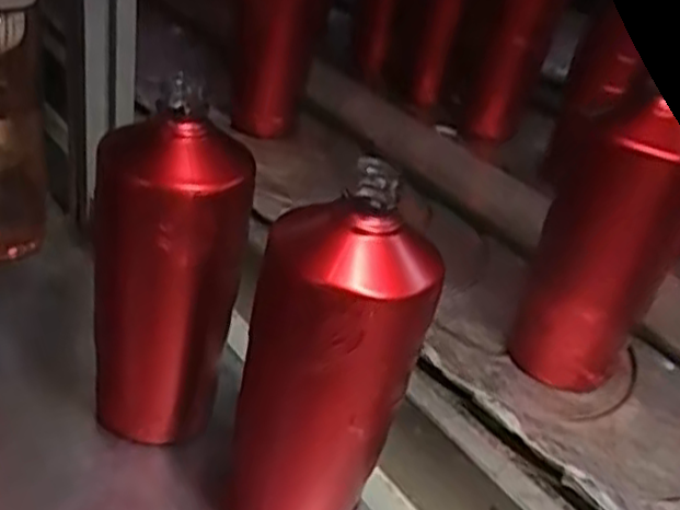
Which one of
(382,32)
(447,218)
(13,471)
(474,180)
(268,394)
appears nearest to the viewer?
(268,394)

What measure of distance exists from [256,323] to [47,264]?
36.4 cm

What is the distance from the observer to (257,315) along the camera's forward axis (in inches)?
15.35

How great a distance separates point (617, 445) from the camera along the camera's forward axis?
0.55 meters

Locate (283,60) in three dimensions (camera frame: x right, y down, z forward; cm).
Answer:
(-6.3, -20.7, 88.8)

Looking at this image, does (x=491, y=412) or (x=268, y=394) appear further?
(x=491, y=412)

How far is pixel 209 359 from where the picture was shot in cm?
49.8

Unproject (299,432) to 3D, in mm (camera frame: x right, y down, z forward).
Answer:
(-21, 91, 404)

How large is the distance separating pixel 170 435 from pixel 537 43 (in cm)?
70.0

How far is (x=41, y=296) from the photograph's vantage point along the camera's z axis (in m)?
0.65

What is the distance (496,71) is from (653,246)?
529mm

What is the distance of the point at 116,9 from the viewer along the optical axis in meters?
0.66

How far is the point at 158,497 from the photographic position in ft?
1.48

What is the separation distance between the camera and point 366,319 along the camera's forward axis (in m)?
0.36

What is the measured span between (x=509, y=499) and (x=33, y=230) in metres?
0.46

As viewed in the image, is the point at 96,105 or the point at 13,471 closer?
the point at 13,471

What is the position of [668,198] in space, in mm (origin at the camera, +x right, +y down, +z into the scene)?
(205, -34, 530)

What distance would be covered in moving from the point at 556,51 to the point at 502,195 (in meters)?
0.19

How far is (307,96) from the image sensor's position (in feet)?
3.07

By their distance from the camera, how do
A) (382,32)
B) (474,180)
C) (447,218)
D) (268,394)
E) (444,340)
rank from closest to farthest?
1. (268,394)
2. (444,340)
3. (447,218)
4. (474,180)
5. (382,32)

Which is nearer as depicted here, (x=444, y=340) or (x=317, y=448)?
(x=317, y=448)

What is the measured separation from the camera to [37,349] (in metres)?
0.58

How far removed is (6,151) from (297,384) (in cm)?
45.5
